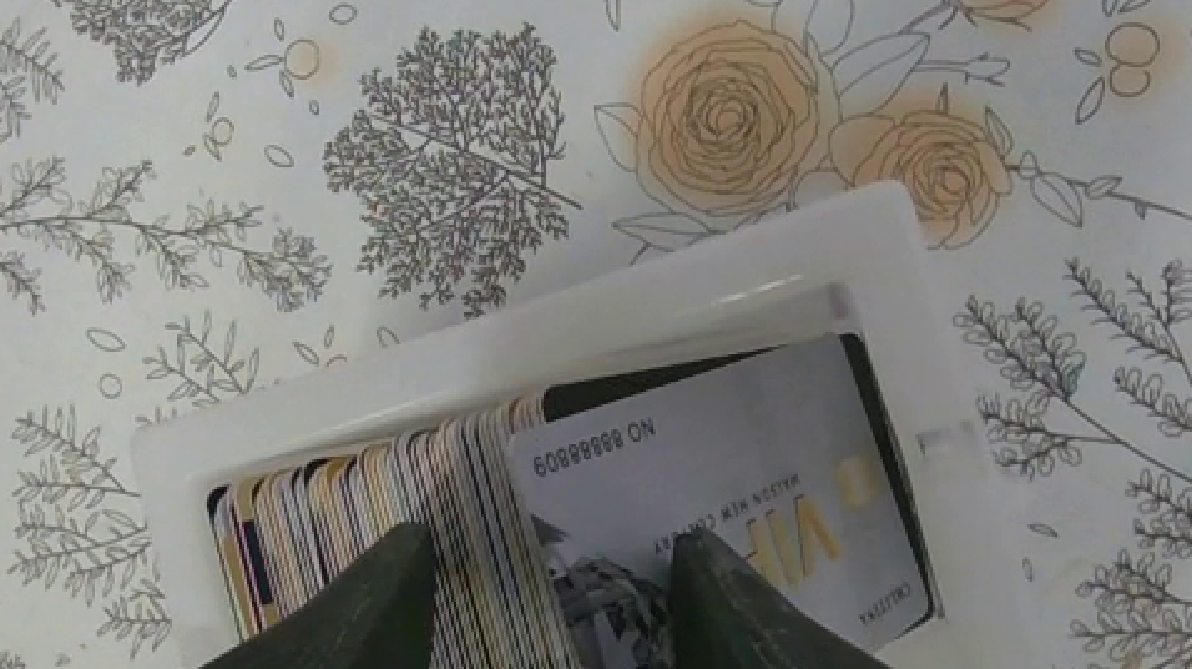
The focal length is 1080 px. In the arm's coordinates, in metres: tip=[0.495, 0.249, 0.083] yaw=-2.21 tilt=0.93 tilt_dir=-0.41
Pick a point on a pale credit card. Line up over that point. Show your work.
Pale credit card: pixel (734, 453)
Spot straight below the gripper: (550, 549)
Error right in the image ≈ 0.022 m
Error up in the image ≈ 0.013 m
Image right, in the arm's axes = (cos(yaw), sin(yaw)) = (cos(-2.21), sin(-2.21)) = (-0.597, -0.803)
Image up, in the arm's axes = (-sin(yaw), cos(yaw)) = (0.803, -0.597)
Move = error right · image right + error up · image up = 0.022 · (-0.597, -0.803) + 0.013 · (0.803, -0.597) = (-0.003, -0.025) m
New position = tip + move = (0.495, 0.249) + (-0.003, -0.025) = (0.492, 0.224) m
Length of the move = √((-0.003)² + (-0.025)²) = 0.025 m
Lined up to begin with (within 0.02 m)? 0.025 ≥ 0.02, so no
